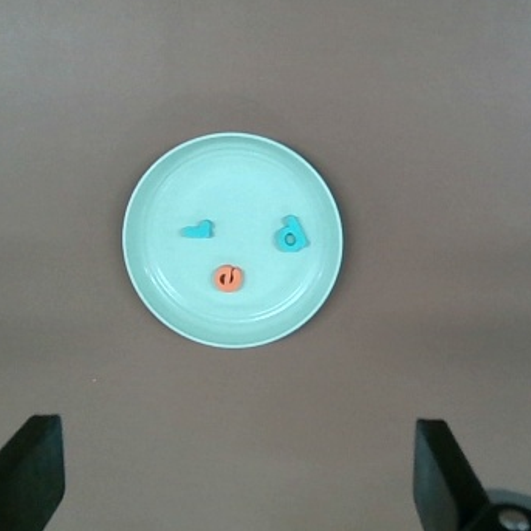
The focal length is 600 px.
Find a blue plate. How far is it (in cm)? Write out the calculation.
Pixel: (234, 226)
Endpoints: (123, 240), (341, 240)
Apparent size = 341 − 123 = 218 px
True size ≈ 19.8 cm
Depth = focal length × true size ÷ apparent size = 600 × 19.8 ÷ 218 = 54.5 cm
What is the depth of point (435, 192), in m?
0.554
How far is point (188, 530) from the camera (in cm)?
61.7
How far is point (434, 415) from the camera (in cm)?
58.9
